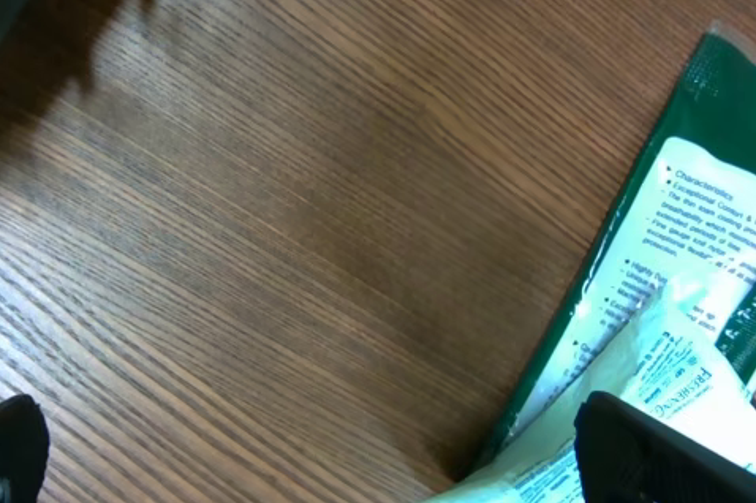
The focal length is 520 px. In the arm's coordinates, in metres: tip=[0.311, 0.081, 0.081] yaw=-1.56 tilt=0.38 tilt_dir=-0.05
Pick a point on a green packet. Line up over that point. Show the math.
Green packet: at (712, 203)
Going straight down, the gripper lands at: (306, 314)
Offset right in the image ~ 0.139 m
Offset up in the image ~ 0.041 m
Image right, in the arm's axes = (cos(yaw), sin(yaw)) = (cos(-1.56), sin(-1.56)) = (0.011, -1.000)
Image up, in the arm's axes = (-sin(yaw), cos(yaw)) = (1.000, 0.011)
Move = offset right * image right + offset up * image up = 0.139 * (0.011, -1.000) + 0.041 * (1.000, 0.011) = (0.043, -0.139) m
Target = tip + move = (0.311, 0.081) + (0.043, -0.139) = (0.354, -0.058) m
Distance to move = sqrt(0.043**2 + (-0.139)**2) = 0.145 m
Lined up before the move (within 0.02 m)? 0.145 >= 0.02, so no
